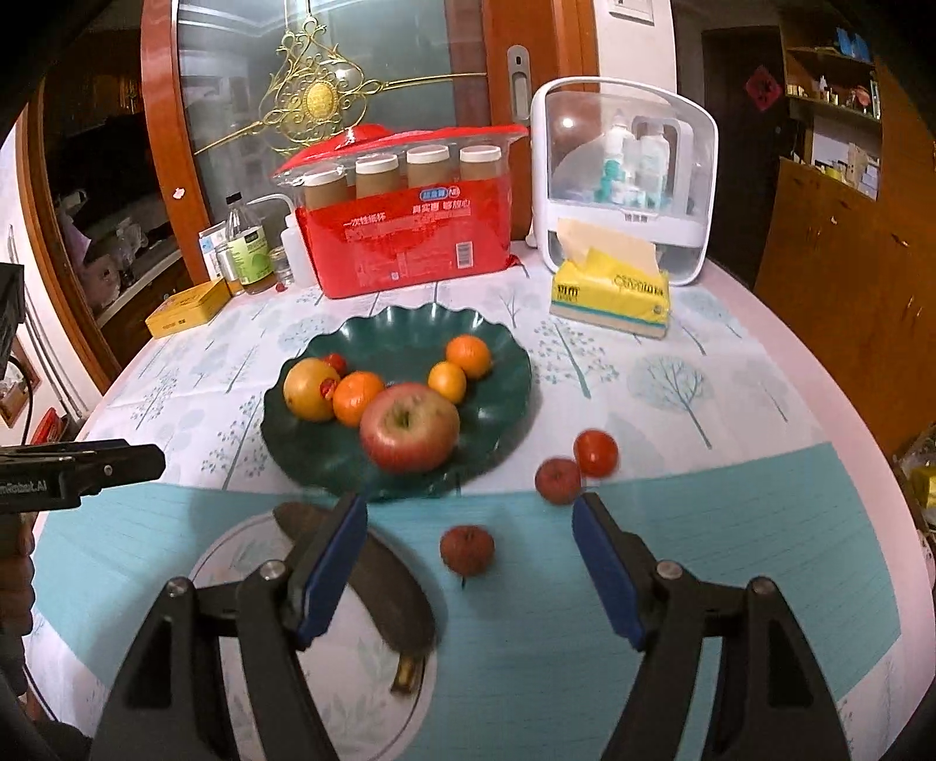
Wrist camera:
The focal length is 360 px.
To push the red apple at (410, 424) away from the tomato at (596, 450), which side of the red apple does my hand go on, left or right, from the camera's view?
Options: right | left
right
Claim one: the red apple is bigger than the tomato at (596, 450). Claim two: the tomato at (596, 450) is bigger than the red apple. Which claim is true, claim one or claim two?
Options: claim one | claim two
claim one
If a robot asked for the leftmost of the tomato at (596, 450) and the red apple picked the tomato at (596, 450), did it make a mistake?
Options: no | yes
yes
